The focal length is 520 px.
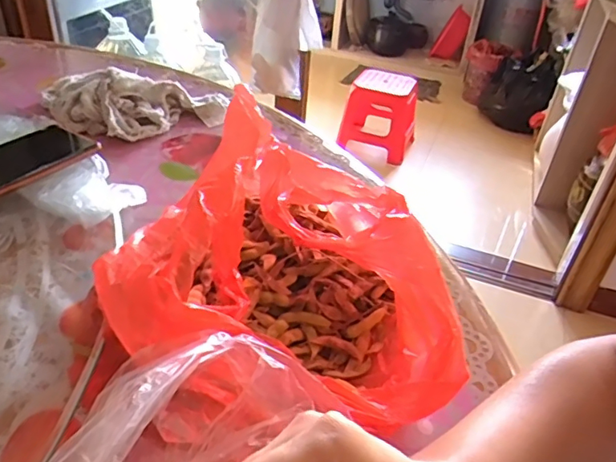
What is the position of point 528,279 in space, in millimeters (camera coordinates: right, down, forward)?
(685, 150, 1620)

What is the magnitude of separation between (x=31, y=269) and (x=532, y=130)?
2367 millimetres

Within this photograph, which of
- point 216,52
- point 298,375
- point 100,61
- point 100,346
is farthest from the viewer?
point 216,52

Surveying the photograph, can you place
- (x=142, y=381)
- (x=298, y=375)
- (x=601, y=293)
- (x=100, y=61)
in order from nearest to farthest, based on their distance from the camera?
(x=142, y=381) → (x=298, y=375) → (x=100, y=61) → (x=601, y=293)

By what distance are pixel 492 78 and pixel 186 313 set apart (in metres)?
2.39

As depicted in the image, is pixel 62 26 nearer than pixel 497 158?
Yes

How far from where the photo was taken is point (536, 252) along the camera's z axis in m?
1.79

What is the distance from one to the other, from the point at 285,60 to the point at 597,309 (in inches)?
44.72

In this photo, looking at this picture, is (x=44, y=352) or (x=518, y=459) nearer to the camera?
(x=518, y=459)

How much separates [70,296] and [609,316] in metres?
1.54

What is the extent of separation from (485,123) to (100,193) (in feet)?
7.43

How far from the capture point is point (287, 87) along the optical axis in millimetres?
1433

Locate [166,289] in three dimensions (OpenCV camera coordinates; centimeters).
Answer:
(-7.8, 3.2, 28.7)

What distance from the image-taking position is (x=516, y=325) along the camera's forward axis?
1.54 metres

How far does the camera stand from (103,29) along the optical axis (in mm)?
1834

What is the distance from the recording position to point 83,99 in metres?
0.62

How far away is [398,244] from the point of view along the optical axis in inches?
13.85

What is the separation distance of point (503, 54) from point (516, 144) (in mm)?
511

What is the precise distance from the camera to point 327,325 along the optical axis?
39.5 centimetres

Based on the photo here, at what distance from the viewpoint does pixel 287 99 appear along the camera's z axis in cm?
145.3

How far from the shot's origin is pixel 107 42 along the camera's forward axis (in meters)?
1.86

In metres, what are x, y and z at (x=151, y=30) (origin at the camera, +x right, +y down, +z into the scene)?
(-0.542, -0.696, 1.817)

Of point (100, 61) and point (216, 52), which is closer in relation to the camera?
point (100, 61)
